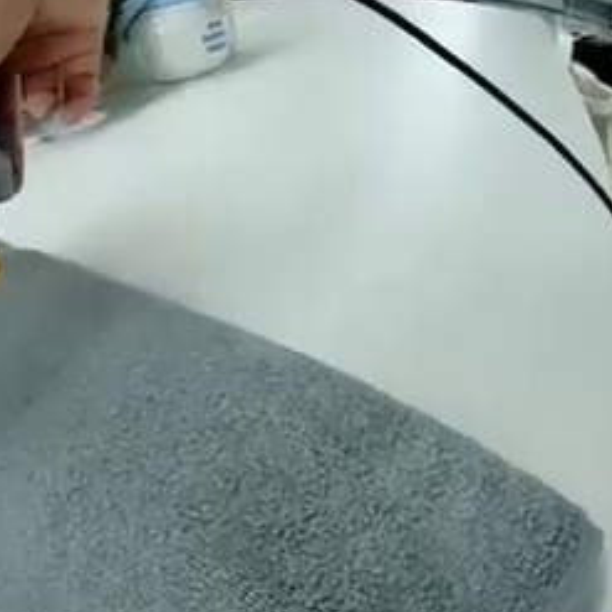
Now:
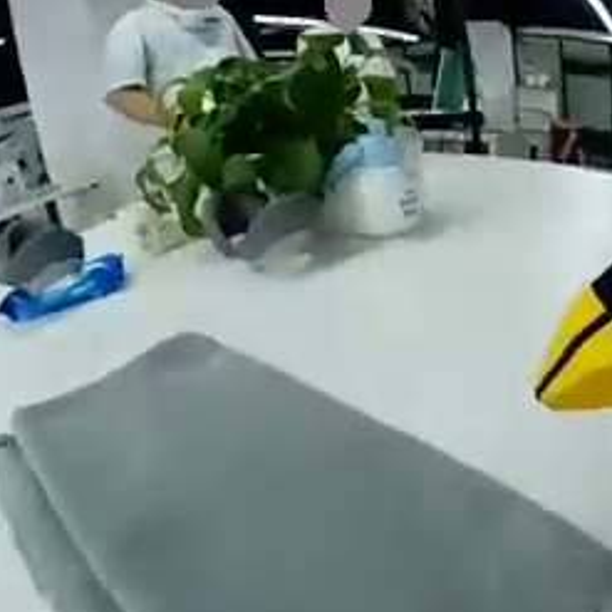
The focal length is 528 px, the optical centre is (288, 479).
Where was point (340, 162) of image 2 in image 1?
[129, 7]
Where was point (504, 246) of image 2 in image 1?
[329, 68]
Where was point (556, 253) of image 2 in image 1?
[390, 69]
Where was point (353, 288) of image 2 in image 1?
[148, 135]
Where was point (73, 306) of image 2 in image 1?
out of view
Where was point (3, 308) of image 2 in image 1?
out of view
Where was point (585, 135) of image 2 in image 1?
out of view
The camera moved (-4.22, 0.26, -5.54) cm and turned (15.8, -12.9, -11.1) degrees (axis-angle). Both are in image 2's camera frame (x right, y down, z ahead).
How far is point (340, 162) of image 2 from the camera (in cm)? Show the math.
In image 1: (129, 7)
Lens distortion: too large to triangulate
Estimated depth ≈ 55.2 cm
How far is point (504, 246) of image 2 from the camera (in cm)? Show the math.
In image 1: (329, 68)
Lens distortion: too large to triangulate
Estimated depth ≈ 56.3 cm
